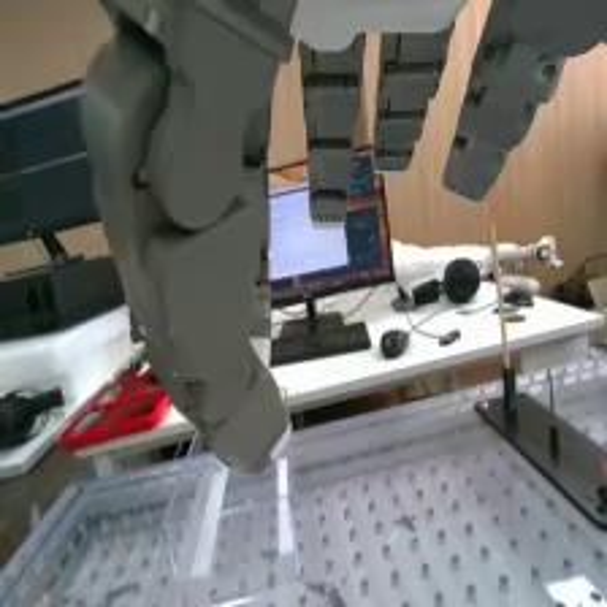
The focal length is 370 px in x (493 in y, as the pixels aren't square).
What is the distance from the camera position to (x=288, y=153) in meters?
2.608

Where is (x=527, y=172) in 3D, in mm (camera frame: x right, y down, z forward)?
(1604, -717, 2690)

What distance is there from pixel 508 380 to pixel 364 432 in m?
0.177

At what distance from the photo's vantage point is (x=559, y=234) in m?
2.797

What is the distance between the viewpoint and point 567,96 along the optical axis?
2.700m

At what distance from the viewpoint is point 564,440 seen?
1.220 ft

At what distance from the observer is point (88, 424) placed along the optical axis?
77.6 cm

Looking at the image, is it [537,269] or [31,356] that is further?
[537,269]

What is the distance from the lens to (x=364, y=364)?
846 millimetres

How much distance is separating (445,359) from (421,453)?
0.425m

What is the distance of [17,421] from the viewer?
785mm

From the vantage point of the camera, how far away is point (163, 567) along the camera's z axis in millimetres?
335

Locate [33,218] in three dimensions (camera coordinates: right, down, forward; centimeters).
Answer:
(-84.1, -19.5, 113.1)

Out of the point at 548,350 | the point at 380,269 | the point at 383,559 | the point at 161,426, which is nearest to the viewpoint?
the point at 383,559

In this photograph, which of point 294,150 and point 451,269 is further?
point 294,150

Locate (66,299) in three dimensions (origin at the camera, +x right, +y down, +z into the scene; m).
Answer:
(-0.678, -0.006, 1.036)

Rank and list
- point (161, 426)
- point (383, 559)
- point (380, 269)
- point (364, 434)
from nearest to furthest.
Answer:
point (383, 559) < point (364, 434) < point (161, 426) < point (380, 269)

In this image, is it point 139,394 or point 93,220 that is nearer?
point 139,394

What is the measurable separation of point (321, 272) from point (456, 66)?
6.673 feet

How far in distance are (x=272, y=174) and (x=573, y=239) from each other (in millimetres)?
2742

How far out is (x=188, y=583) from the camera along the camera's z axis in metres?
0.307

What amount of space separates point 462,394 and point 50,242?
1.259 meters

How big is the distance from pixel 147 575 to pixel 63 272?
93.5cm
